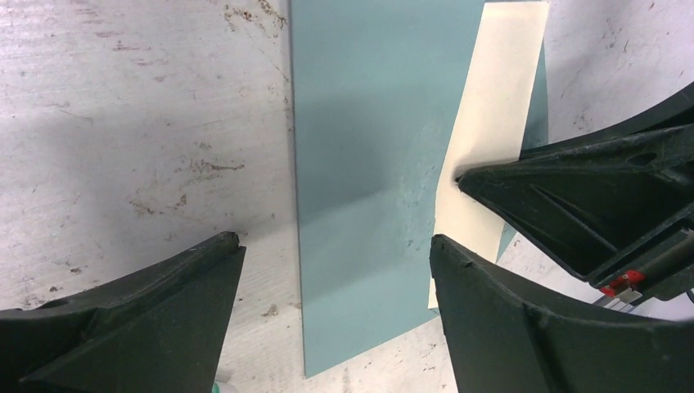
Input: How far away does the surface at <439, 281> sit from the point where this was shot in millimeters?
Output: about 136 mm
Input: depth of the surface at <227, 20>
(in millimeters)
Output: about 117 mm
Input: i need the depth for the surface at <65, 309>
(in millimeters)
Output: about 67 mm
